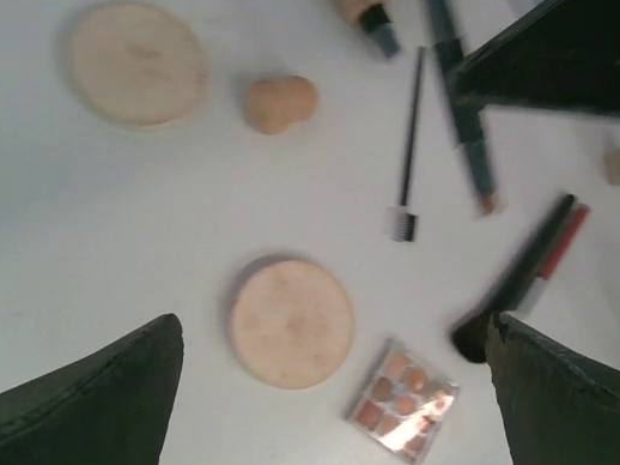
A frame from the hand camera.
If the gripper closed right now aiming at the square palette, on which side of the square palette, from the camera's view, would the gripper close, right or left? Left.
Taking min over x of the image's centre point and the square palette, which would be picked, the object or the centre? The centre.
